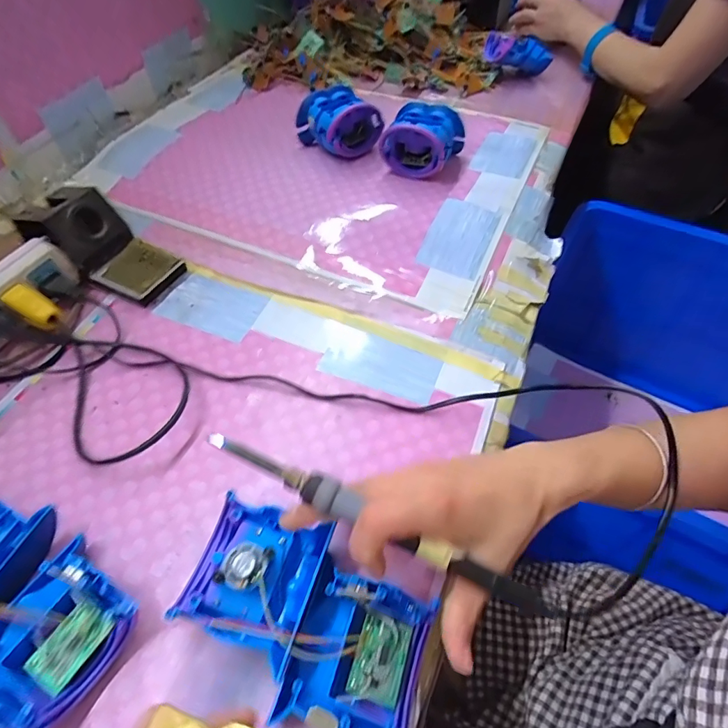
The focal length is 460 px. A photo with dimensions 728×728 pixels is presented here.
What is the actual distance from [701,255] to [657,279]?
6.8 centimetres

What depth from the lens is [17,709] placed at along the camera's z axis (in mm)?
256

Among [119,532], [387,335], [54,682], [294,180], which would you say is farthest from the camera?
[294,180]

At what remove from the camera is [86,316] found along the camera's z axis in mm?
465

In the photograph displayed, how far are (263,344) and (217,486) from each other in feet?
0.475

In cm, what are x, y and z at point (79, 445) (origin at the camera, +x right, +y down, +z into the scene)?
(-23.7, 6.8, 38.0)

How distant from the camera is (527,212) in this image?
0.537 meters

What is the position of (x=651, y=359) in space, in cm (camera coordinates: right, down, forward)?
(54.1, -0.8, 85.8)

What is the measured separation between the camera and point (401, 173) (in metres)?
0.575

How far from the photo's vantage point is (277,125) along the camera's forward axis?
67.9 centimetres

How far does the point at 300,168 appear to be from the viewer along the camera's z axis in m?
0.592

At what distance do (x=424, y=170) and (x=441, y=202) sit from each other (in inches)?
2.19

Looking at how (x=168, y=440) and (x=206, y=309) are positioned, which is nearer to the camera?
(x=168, y=440)

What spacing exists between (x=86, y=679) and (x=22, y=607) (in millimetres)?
61

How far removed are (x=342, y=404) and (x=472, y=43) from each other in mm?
706

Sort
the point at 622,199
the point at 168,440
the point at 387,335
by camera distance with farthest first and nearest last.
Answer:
1. the point at 622,199
2. the point at 387,335
3. the point at 168,440

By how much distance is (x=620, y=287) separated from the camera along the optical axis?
0.789 metres

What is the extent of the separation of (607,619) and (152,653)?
38.7cm

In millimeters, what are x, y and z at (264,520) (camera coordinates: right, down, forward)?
(-69, 109, 319)

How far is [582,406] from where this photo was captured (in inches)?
36.25

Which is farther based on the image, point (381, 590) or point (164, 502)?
point (164, 502)

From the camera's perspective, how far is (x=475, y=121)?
0.670 meters

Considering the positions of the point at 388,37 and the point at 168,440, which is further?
the point at 388,37
